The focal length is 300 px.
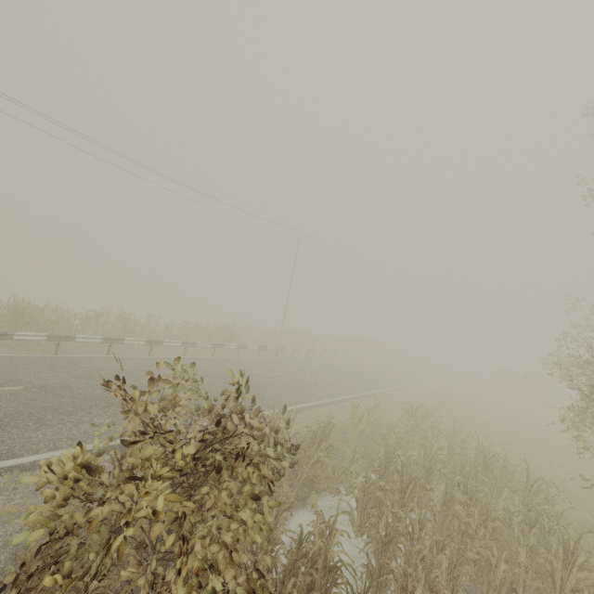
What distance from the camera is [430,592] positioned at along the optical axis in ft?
15.1

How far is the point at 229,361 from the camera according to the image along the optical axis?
709 inches

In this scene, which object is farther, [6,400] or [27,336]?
[27,336]

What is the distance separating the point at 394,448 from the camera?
29.3 ft

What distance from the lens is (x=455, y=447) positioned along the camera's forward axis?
386 inches

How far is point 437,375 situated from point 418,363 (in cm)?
754

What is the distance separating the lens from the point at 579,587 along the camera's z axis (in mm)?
5254

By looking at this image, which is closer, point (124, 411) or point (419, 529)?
point (124, 411)

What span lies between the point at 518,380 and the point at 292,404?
107 ft

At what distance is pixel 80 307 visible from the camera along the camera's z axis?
27.8 meters

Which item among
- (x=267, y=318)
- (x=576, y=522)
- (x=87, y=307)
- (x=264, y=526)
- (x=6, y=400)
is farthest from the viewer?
(x=267, y=318)

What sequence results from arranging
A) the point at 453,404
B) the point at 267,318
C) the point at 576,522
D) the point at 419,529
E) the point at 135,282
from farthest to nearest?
the point at 135,282
the point at 267,318
the point at 453,404
the point at 576,522
the point at 419,529

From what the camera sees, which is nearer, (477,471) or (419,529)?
(419,529)

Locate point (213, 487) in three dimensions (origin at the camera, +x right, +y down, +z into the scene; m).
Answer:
(-1.09, 2.51, 3.90)

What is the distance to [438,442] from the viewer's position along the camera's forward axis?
32.9 ft

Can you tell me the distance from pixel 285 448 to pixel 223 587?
1520mm

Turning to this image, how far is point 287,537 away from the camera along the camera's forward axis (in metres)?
6.58

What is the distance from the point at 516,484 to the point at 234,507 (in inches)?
349

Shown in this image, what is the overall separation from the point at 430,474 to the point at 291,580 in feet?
18.1
